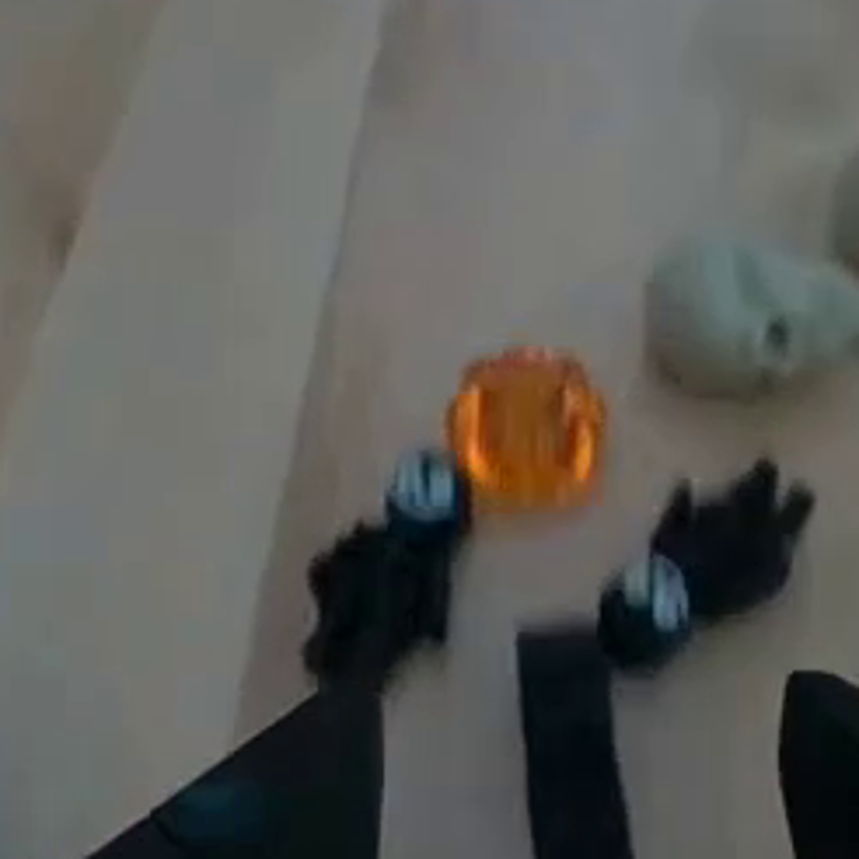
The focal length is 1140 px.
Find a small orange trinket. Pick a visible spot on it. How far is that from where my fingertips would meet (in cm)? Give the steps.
Where the fingertips would meet: at (573, 722), depth ≈ 10.9 cm
Small orange trinket: at (532, 403), depth ≈ 16.5 cm
Forward = object depth - fingertip depth = 16.5 - 10.9 = 5.6 cm
Right of the fingertips ≈ 0.0 cm
Down from the fingertips ≈ -3.7 cm
Distance = √(forward² + right² + down²) = √(5.6² + 0.0² + (-3.7)²) = 6.7 cm
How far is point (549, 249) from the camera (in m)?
0.191
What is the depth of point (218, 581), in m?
0.160
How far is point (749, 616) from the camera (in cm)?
15.5
